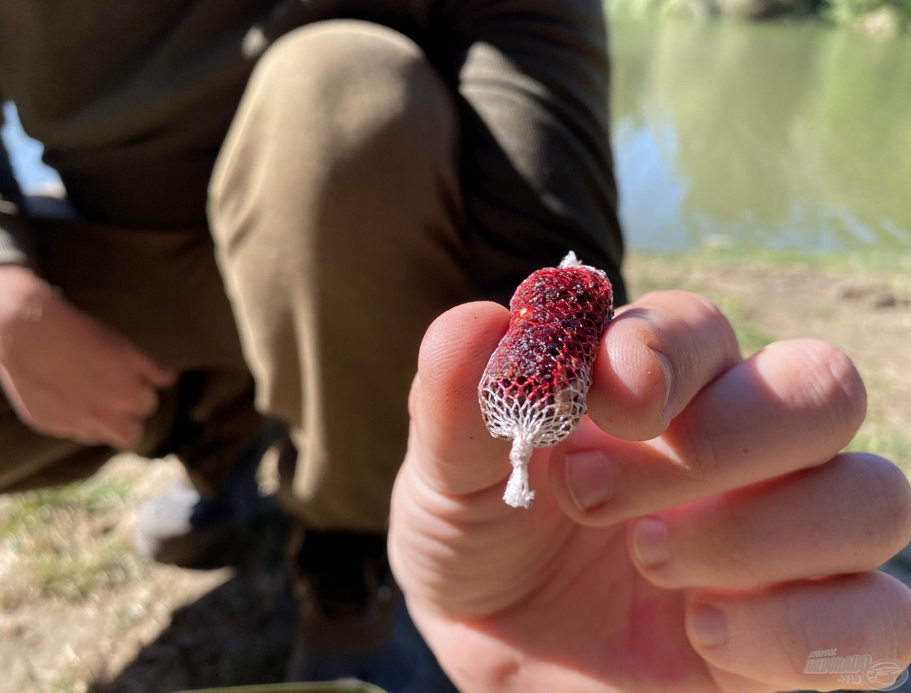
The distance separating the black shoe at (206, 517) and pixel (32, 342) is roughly 0.258 meters.
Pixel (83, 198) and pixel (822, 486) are 0.619 meters apart.
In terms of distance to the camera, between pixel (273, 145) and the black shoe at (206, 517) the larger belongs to the black shoe at (206, 517).
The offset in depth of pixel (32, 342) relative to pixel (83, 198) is -0.120 meters.
